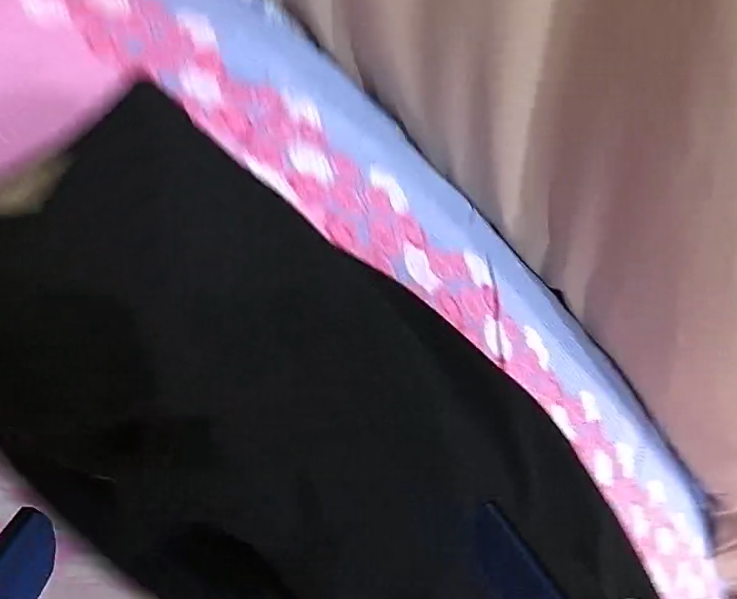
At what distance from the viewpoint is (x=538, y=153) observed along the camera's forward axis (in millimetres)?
421

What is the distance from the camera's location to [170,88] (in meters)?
0.281

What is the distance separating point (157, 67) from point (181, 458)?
245 millimetres

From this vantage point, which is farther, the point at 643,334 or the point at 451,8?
the point at 643,334

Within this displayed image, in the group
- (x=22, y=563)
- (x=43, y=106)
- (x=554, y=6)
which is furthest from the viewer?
(x=554, y=6)

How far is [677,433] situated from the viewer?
537mm

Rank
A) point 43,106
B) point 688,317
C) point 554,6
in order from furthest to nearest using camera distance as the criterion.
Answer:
point 688,317
point 554,6
point 43,106

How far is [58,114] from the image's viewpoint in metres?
0.209

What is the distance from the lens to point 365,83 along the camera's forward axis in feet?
1.498

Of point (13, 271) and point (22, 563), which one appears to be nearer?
point (22, 563)

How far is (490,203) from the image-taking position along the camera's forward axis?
0.482 m

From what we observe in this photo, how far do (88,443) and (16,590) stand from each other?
79 mm

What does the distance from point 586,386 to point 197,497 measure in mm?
447

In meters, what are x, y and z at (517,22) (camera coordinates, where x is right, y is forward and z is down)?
(0.126, 0.350, -0.215)

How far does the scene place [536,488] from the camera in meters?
0.307

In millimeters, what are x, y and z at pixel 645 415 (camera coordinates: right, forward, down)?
(360, 573, 132)

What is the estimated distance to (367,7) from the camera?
1.298 feet

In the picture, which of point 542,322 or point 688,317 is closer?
point 688,317

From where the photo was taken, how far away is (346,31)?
42.3 centimetres

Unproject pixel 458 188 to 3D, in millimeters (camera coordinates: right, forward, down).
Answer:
(89, 488, -107)

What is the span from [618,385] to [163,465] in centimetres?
53.8

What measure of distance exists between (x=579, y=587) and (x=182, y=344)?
16.0 centimetres
